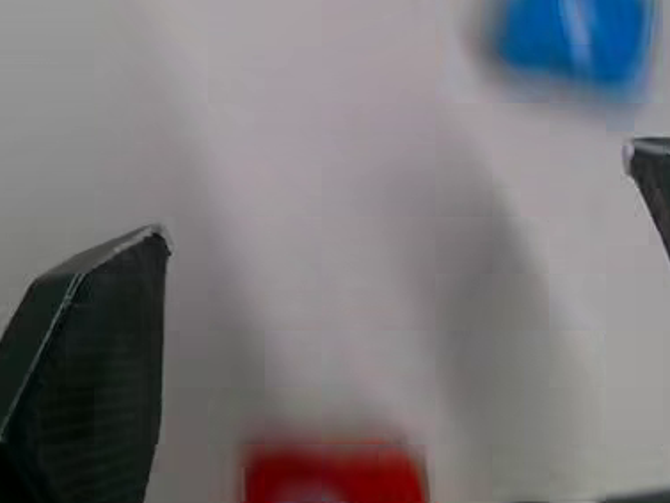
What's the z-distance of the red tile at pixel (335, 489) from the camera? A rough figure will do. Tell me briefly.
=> Around 11cm.
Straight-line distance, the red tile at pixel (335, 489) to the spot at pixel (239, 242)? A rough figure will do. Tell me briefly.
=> roughly 5cm
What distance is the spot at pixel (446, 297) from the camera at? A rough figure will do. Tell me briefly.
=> About 13cm from the camera.
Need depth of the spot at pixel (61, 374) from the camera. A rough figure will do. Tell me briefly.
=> Looks like 7cm.
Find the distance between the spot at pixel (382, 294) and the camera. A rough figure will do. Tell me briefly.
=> 13cm or so.
